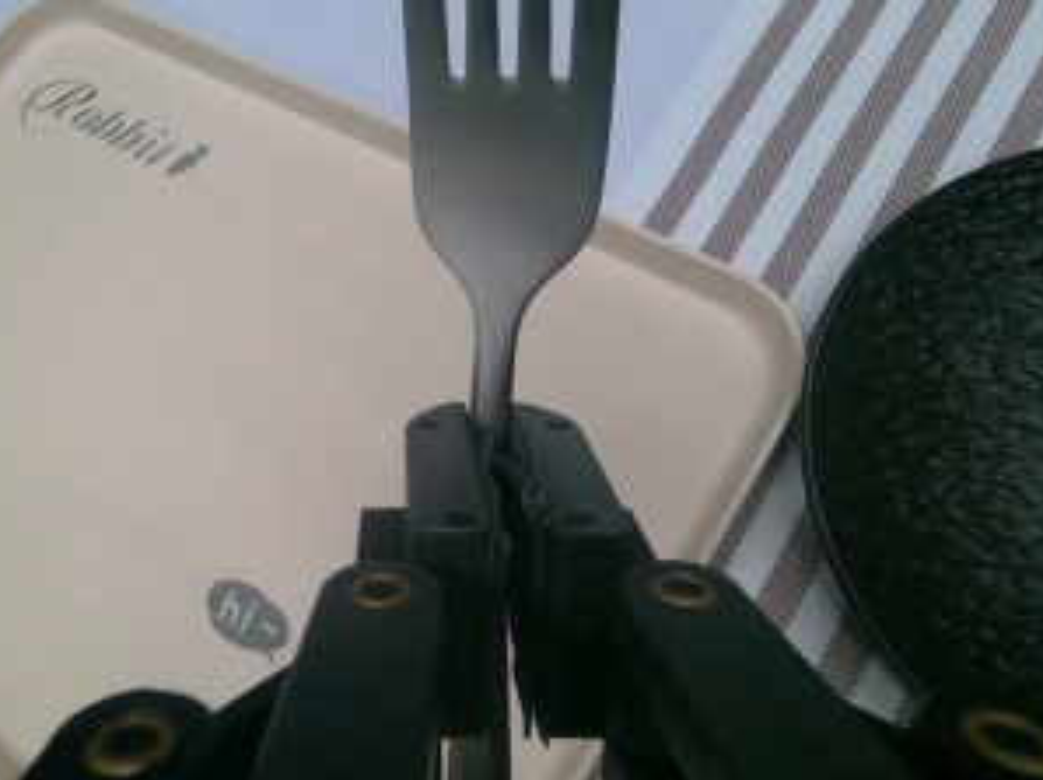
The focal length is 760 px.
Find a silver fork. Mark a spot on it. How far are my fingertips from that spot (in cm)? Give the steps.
Where the fingertips would meet: pixel (482, 463), depth ≈ 11.2 cm
Silver fork: pixel (509, 134), depth ≈ 9.4 cm
Ahead = object depth − fingertip depth = 9.4 − 11.2 = -1.8 cm
Right of the fingertips ≈ 0.2 cm
Down from the fingertips ≈ -4.2 cm
Distance = √(ahead² + right² + down²) = √((-1.8)² + 0.2² + (-4.2)²) = 4.6 cm
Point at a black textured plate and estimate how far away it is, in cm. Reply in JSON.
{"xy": [981, 431], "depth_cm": 22.3}
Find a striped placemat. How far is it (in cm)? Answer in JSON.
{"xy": [852, 99], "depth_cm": 27.8}
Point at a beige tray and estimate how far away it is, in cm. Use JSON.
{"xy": [50, 407], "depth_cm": 29.0}
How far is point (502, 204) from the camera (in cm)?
9.5
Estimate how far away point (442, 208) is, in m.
0.096
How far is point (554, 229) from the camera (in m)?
0.096
